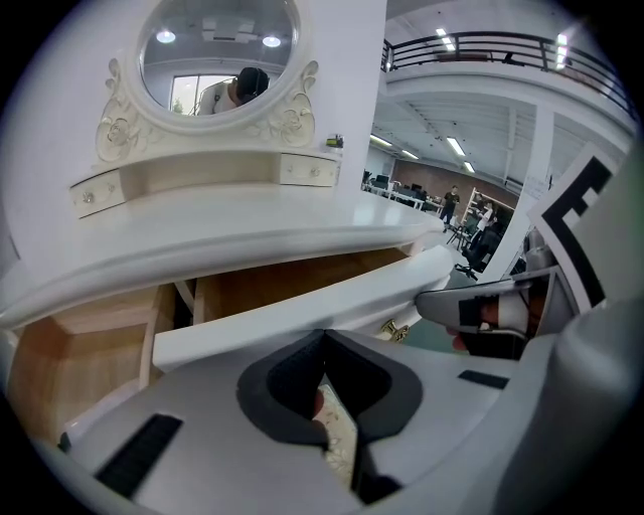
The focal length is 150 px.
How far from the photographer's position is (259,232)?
0.111 metres

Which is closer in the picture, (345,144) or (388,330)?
(388,330)

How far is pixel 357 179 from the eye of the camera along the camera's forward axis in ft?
2.110

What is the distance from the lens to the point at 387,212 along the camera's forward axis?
240 millimetres

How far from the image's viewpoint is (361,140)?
1.780 feet

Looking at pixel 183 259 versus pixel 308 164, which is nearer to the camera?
pixel 183 259

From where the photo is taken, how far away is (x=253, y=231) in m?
0.110

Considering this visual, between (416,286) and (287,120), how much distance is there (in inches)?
20.60

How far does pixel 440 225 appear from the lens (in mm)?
289

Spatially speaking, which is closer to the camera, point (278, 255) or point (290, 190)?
point (278, 255)

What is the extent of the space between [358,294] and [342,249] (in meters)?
0.048

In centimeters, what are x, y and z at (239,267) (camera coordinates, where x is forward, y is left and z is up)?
(11.1, 6.4, -0.8)

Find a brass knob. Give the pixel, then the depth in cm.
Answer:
[398,327], 15.2 cm

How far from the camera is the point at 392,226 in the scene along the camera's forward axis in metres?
0.176

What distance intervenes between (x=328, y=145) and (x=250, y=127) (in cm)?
26.2

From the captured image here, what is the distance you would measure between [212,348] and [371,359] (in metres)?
0.097

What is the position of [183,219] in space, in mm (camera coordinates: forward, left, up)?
(130, 151, 42)

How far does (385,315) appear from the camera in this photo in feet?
0.445
